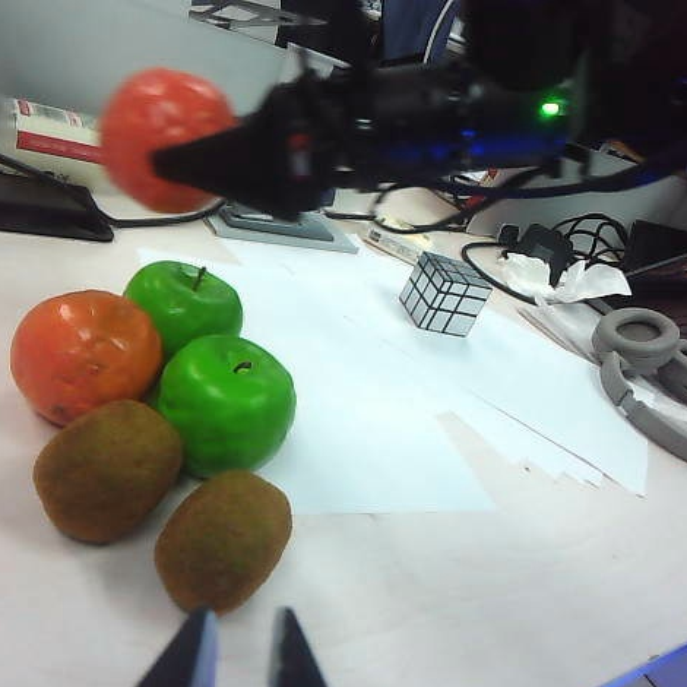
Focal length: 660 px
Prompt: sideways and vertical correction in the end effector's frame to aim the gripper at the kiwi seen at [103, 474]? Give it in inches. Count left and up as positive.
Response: (3.3, -4.4)

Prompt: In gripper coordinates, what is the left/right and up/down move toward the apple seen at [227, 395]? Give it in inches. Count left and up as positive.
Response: (1.4, -4.2)

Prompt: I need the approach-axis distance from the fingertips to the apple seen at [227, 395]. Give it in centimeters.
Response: 22.4

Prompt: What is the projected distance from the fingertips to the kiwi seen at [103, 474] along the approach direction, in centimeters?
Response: 16.9

